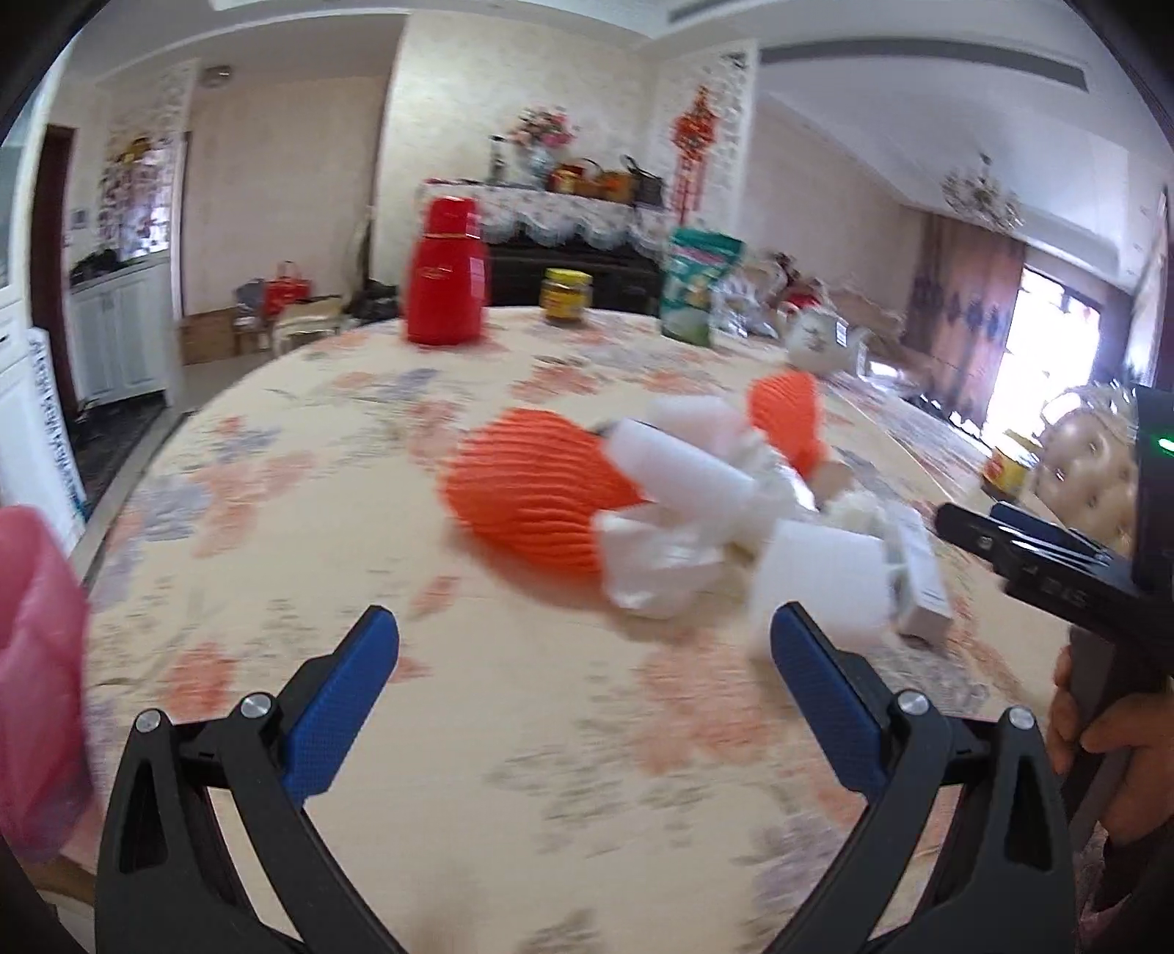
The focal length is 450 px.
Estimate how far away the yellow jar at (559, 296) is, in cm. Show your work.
True size ≈ 9.9 cm
Endpoints: (540, 296), (591, 298)
Size in pixels = √((591 − 540)² + (298 − 296)²) = 51 px
Depth = focal length × true size / size in pixels = 450 × 9.9 / 51 = 87.4 cm
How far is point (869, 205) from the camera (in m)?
3.640
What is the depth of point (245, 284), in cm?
274.4
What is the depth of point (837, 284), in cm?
396.2
